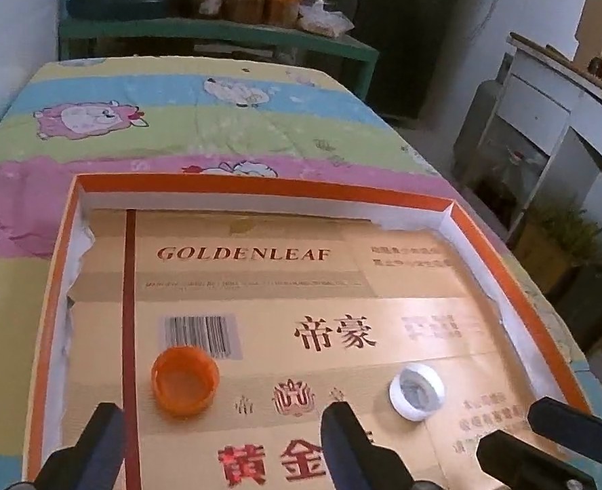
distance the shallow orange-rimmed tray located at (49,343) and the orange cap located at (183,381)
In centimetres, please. 6 cm
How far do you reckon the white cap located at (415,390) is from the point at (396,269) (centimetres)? 11 cm
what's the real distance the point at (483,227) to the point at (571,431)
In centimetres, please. 28 cm
